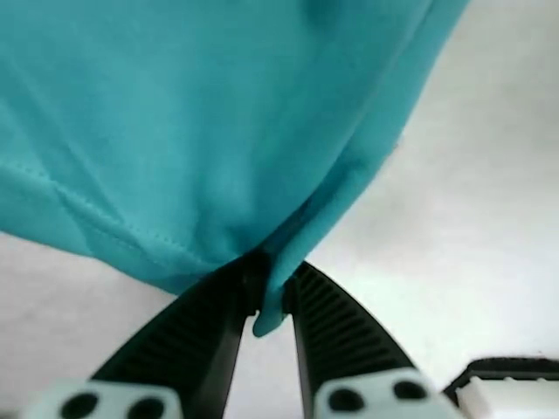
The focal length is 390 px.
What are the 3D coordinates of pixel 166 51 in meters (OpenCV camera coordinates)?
(-0.031, -0.042, 0.108)

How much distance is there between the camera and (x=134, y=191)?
0.124m

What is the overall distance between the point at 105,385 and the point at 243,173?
0.070 meters

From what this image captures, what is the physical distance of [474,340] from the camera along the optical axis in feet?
0.466

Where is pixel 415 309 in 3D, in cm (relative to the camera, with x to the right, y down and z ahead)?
(4.5, 3.4, 13.2)

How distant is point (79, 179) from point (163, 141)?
1.13 inches

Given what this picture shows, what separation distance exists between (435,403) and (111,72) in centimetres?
11.0

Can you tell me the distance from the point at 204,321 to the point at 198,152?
0.167 ft

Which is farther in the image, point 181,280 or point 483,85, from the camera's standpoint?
point 181,280

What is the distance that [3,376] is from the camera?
136 millimetres

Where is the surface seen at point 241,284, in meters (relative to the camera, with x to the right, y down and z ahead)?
(-0.011, 0.023, 0.118)

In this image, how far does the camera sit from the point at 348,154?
120 millimetres

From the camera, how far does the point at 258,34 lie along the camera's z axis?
0.350 feet

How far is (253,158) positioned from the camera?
12.2 cm

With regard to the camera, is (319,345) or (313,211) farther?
(313,211)

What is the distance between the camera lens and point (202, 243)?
0.133 metres

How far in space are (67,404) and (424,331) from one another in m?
0.111

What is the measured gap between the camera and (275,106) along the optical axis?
116 mm

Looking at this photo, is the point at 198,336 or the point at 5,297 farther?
the point at 5,297

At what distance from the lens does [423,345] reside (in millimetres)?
141
